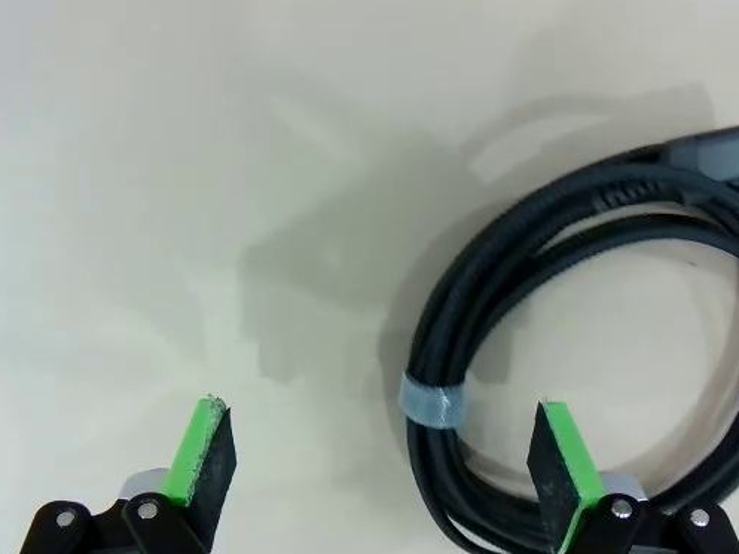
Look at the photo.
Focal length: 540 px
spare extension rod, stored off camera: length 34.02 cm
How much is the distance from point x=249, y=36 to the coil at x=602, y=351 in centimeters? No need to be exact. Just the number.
14
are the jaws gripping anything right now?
no, they're open and empty
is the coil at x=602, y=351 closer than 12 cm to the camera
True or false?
false
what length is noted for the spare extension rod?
34.02 cm
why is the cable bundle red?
It isn't red, the bundle is black.
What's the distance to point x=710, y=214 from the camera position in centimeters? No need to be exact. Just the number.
14
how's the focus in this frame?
a bit soft overall
